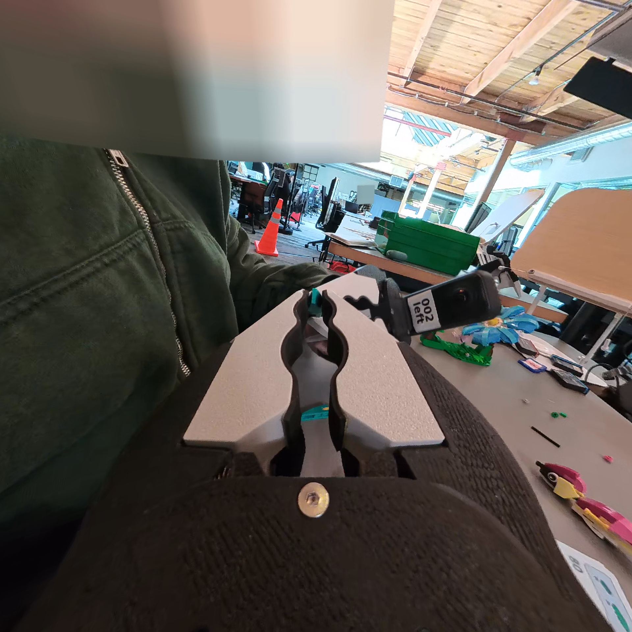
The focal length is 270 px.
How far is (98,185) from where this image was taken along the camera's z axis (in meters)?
0.159

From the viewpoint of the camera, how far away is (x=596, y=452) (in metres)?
0.340

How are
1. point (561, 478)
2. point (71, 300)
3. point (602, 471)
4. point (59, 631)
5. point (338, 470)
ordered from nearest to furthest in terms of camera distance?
point (59, 631)
point (71, 300)
point (338, 470)
point (561, 478)
point (602, 471)

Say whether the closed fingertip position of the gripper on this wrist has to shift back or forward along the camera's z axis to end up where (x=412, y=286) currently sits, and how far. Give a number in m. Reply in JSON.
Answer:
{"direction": "forward", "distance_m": 0.694}

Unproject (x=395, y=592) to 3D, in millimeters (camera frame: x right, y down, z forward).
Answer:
(12, 41, 40)

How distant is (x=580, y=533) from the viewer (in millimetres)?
230

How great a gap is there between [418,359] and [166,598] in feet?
0.262

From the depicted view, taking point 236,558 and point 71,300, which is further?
point 71,300

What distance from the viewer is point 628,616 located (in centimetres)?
18.1

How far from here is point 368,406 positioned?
7.3 centimetres

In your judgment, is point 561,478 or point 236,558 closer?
point 236,558

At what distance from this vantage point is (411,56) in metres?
4.183

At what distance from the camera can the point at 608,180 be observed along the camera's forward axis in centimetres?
457.4

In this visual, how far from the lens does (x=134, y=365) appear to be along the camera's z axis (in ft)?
0.529

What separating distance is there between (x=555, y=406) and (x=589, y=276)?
341 millimetres

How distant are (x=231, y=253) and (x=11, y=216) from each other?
0.784ft

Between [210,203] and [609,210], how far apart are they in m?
0.813

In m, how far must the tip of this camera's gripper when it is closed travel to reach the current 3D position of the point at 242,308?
0.220

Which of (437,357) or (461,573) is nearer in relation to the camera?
(461,573)

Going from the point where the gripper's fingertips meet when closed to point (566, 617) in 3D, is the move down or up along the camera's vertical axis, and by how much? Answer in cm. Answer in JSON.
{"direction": "down", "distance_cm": 5.8}

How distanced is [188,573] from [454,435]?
6.0cm

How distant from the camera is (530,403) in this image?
0.411 m

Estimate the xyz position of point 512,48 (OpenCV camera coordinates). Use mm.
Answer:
(2664, -3623, 3592)

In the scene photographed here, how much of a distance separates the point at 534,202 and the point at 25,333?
121.4 cm

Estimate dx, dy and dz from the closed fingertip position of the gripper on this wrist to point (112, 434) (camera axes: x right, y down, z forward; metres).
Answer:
(-0.126, 0.088, 0.012)

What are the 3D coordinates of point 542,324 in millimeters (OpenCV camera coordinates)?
(932, 36, 1092)

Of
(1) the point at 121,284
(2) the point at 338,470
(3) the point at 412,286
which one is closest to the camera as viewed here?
(1) the point at 121,284
